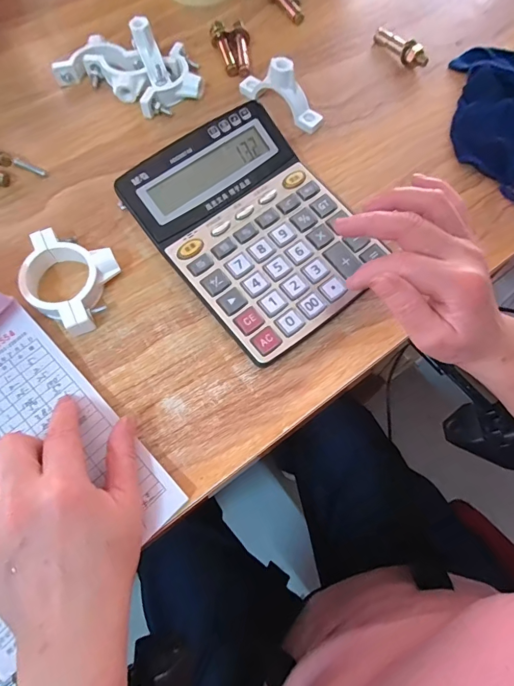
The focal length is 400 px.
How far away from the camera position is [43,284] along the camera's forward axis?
31.1 cm

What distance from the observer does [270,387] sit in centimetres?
28.1

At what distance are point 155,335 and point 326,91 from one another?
0.30m

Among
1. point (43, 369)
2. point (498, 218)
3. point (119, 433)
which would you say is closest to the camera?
point (119, 433)

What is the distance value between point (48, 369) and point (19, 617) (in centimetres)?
14.5

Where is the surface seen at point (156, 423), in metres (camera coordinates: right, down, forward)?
(-0.068, 0.055, 0.272)

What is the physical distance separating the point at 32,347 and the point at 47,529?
13.2cm

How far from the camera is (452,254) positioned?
9.18 inches

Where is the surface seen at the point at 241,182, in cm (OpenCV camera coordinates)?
(-1.2, -12.6, 31.6)

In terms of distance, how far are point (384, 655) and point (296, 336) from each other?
220 millimetres

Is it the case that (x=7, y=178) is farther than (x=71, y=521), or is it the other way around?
(x=7, y=178)

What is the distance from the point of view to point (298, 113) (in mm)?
369

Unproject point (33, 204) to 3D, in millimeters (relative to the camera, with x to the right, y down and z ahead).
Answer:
(-191, -118, 342)

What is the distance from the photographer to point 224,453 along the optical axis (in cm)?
26.5

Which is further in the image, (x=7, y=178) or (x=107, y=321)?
(x=7, y=178)

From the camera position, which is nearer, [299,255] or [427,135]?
[299,255]

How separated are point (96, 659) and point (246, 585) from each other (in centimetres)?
34.5

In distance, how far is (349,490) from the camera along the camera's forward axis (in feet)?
1.67

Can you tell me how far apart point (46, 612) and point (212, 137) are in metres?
0.32

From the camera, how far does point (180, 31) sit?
431 mm

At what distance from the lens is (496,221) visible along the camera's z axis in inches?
13.31

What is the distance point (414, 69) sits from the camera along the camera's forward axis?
0.41 m

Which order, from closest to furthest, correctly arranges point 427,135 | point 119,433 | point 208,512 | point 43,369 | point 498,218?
point 119,433
point 43,369
point 498,218
point 427,135
point 208,512
